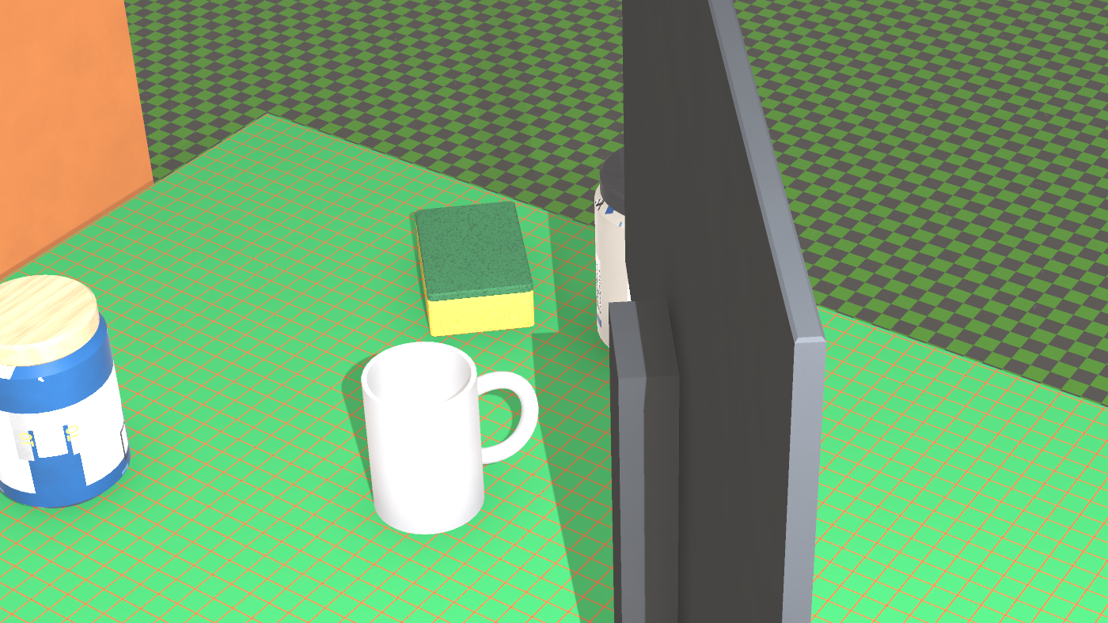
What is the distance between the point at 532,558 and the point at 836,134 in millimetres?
1943

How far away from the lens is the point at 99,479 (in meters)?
1.219

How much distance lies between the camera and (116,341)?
1.362 meters

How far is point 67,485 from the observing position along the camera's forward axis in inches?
47.59

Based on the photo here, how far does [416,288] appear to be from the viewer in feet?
4.603

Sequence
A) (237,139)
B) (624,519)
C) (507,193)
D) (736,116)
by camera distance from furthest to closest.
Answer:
1. (507,193)
2. (237,139)
3. (624,519)
4. (736,116)

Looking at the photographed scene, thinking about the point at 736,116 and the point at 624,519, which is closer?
the point at 736,116

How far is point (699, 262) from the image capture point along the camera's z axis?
75.2 cm

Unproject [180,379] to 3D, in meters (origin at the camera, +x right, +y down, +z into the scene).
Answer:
(-0.239, 0.044, 1.325)

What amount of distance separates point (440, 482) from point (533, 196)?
5.767ft

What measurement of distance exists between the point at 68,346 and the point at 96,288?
0.832 feet

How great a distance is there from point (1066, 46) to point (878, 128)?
0.403 m

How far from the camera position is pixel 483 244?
1381 mm

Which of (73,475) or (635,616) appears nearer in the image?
(635,616)

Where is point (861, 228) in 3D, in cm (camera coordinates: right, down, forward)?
(41.8, -11.2, 281.9)

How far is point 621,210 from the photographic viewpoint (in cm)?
126.4

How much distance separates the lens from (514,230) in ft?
4.573

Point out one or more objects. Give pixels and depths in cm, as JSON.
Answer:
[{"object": "mug", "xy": [435, 439], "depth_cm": 115.6}]
